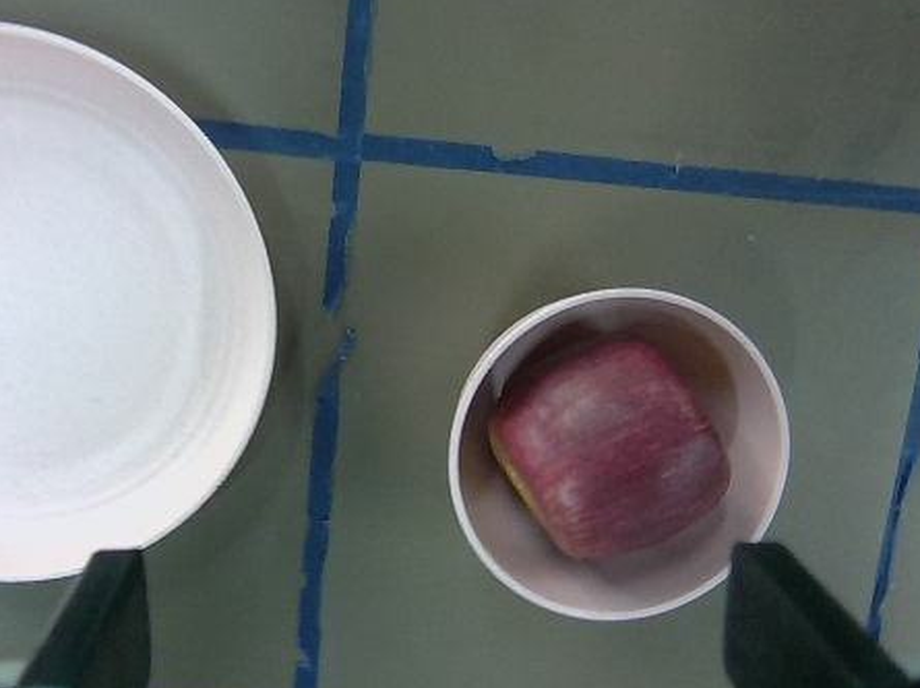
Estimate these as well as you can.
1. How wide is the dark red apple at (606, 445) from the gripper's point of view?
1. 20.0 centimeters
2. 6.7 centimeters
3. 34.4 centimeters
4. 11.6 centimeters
2.
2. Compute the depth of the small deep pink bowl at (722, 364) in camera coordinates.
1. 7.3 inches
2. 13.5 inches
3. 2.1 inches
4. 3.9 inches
2.
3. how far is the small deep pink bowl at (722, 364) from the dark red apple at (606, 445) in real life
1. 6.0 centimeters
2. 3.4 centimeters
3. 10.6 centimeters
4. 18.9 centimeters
1.
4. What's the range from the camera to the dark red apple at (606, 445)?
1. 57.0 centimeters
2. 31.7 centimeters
2.
